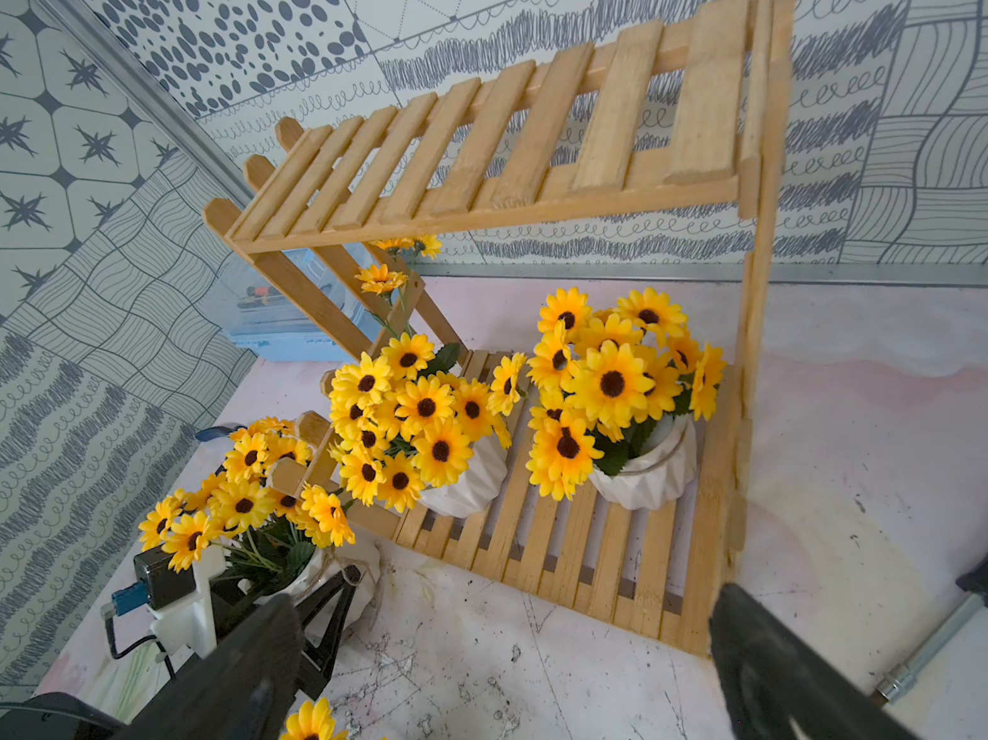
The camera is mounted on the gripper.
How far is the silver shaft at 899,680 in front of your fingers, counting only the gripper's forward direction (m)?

The silver shaft at 899,680 is 0.081 m ahead.

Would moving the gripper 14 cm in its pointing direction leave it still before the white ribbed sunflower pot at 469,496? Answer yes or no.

yes

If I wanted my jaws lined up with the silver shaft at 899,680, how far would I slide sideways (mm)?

225 mm right or so.

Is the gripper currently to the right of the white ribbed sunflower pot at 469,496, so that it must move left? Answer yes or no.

yes

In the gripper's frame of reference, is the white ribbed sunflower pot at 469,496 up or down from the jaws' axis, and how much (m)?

You'd move 0.162 m down.

